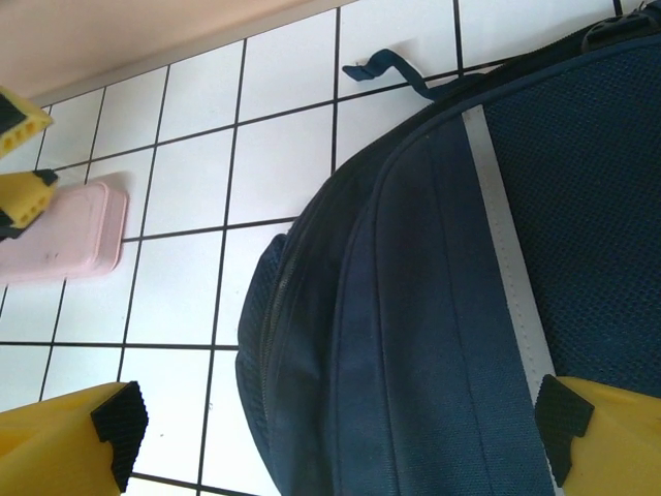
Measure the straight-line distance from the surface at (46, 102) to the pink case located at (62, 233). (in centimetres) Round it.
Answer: 24 cm
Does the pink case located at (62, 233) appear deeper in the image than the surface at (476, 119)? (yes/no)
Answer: yes
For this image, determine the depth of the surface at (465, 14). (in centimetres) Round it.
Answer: 31 cm
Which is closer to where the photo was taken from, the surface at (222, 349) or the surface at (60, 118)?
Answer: the surface at (222, 349)
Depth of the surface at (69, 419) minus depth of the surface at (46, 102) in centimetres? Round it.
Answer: -45 cm
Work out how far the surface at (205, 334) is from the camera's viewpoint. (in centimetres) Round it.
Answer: 33 cm
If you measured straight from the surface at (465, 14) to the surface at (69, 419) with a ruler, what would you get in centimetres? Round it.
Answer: 35 cm
